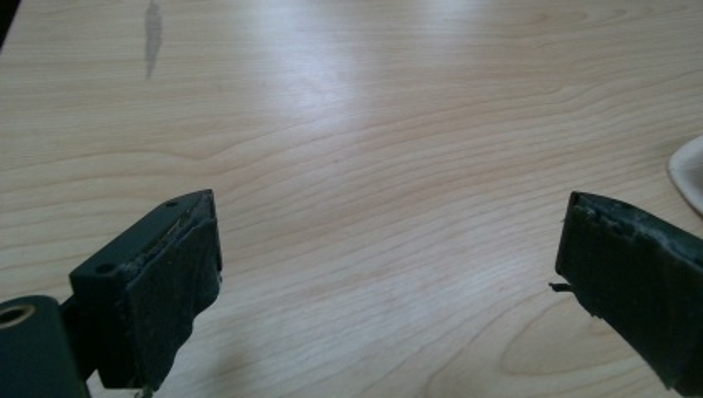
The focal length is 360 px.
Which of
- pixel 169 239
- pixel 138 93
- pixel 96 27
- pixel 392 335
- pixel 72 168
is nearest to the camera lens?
pixel 169 239

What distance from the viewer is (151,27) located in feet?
0.705

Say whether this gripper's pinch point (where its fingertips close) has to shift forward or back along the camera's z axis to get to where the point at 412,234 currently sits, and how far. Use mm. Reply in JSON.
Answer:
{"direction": "forward", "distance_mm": 29}

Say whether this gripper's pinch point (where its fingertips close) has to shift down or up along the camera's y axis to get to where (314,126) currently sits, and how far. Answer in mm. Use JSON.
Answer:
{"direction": "up", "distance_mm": 42}

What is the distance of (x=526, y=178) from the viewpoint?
0.557 ft

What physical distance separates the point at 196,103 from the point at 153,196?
59mm

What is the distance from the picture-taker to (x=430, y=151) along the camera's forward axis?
0.174 metres

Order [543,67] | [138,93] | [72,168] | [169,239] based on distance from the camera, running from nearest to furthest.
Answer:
[169,239] < [72,168] < [138,93] < [543,67]

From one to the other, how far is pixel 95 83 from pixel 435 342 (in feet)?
0.639

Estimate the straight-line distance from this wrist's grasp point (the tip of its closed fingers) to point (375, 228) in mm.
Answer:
30

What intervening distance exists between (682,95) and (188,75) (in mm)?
315

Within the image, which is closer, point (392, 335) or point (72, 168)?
point (392, 335)

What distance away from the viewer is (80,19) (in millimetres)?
210

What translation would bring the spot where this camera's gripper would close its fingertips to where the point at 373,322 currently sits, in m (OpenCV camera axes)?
(-0.003, 0.034, 0.005)

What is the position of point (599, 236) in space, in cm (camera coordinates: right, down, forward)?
(5.4, 0.8, 7.7)

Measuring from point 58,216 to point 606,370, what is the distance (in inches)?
7.64

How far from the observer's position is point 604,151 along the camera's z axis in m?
0.191

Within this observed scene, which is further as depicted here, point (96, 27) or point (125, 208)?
point (96, 27)

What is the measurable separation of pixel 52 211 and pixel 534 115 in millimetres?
233

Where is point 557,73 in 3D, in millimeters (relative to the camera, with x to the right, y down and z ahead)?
(141, -84, 241)

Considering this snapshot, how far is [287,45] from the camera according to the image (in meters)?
0.220

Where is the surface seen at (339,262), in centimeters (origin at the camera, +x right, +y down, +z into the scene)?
(-0.4, 2.3, 13.0)

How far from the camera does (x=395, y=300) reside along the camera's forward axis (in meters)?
0.123

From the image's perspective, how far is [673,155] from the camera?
19.4cm

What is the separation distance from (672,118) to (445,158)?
0.540 ft

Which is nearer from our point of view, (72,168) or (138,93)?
(72,168)

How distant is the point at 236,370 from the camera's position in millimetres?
104
